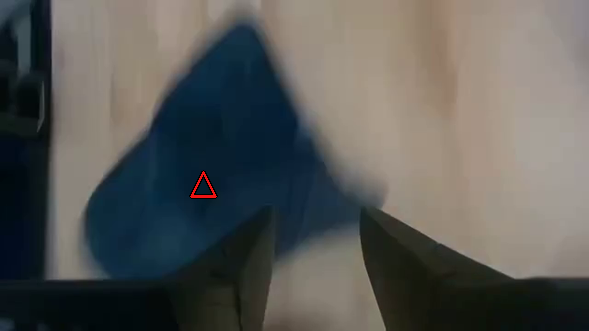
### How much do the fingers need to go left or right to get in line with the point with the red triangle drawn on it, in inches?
Left: 3.2 inches

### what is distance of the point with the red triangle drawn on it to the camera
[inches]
9.3 inches

